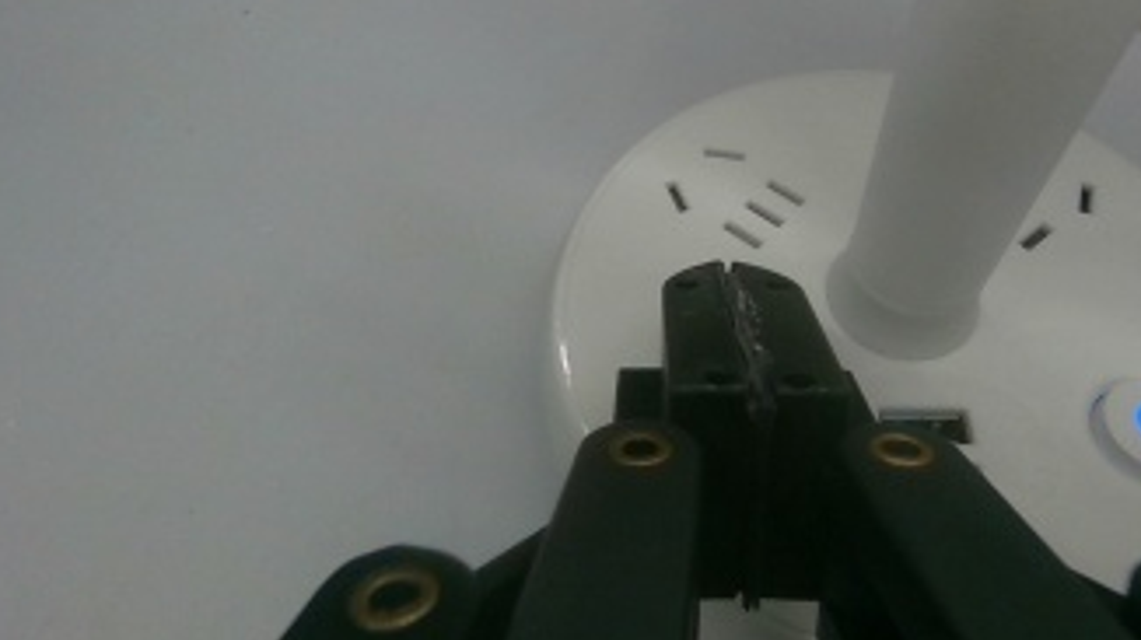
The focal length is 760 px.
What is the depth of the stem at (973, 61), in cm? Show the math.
True size ≈ 2.1 cm
Opposite edges: (911, 25), (1080, 123)
Apparent size = √((1080 − 911)² + (123 − 25)²) = 195 px
Depth = focal length × true size ÷ apparent size = 760 × 2.1 ÷ 195 = 8.2 cm
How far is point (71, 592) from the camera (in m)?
0.13
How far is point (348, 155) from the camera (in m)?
0.19
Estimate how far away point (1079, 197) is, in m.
0.14
